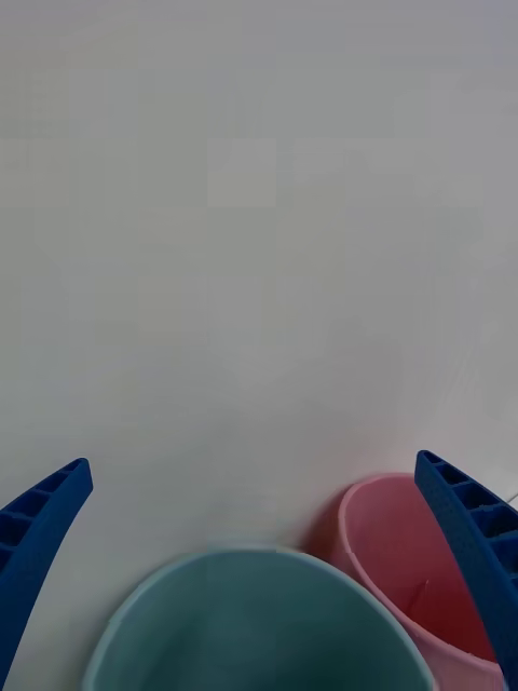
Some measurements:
point (246,412) to the light blue bin at (247,626) straight line (centimetres) = 14.9
distance between point (32,117) and the pink bin at (387,541) (centimetres) = 40.0
